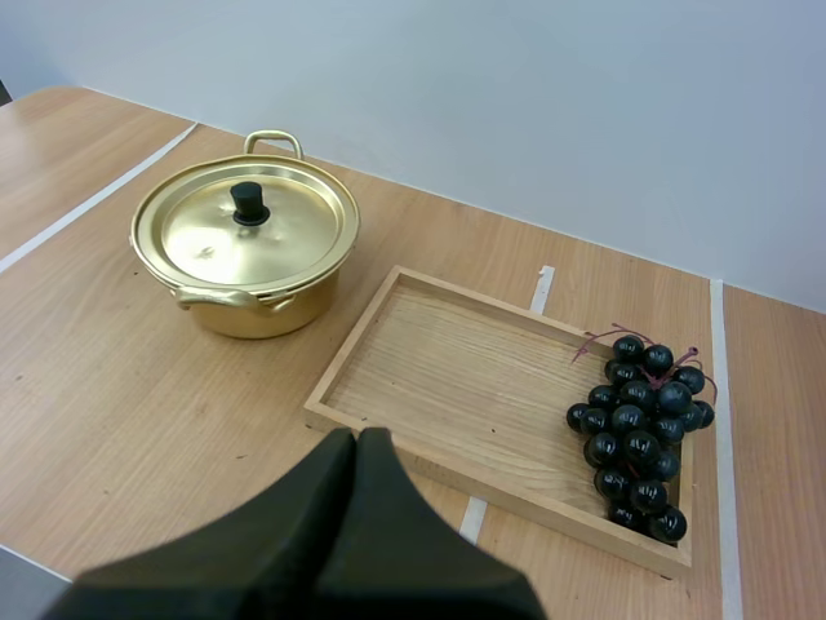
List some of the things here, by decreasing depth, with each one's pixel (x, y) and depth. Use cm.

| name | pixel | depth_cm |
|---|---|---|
| wooden tray | [474, 393] | 38.1 |
| gold pot with lid | [254, 243] | 37.1 |
| black grape bunch | [634, 424] | 31.5 |

